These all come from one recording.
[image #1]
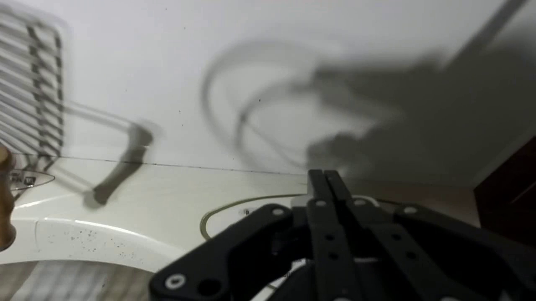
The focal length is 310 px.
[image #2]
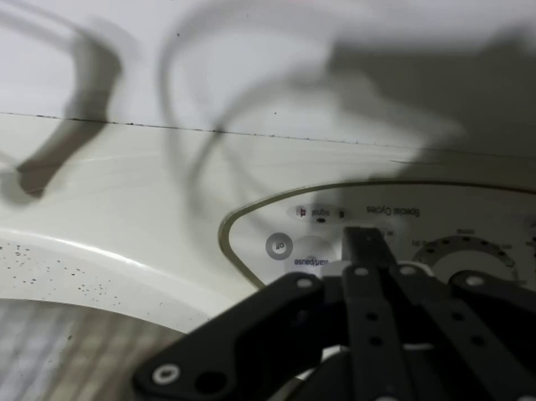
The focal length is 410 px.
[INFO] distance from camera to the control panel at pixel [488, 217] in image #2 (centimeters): 30.3
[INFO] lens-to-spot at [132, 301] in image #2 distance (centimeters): 30.2
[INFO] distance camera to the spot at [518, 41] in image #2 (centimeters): 23.3
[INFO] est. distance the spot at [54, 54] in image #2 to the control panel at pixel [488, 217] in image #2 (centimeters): 31.1
